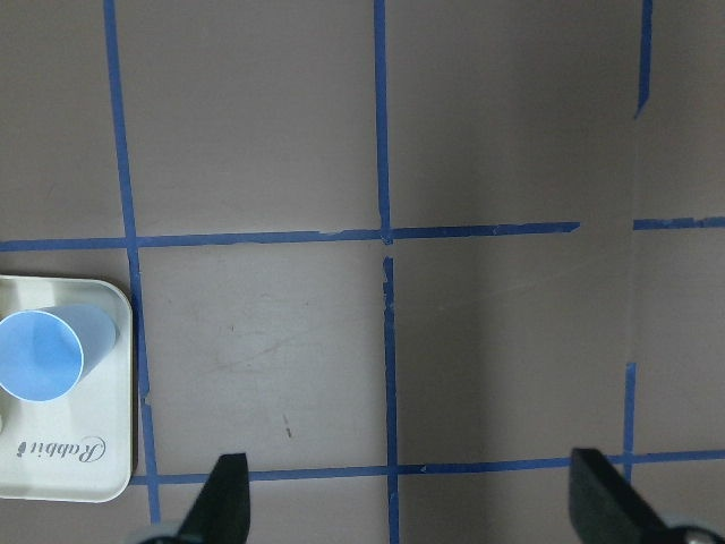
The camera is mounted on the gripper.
Question: How far does the hand have to reach forward to get level with the light blue cup? Don't use digits.
Answer: thirty-two centimetres

Question: How far left/right must the TCP travel to sit in line with the light blue cup? Don't use digits.
Answer: left: thirty-one centimetres

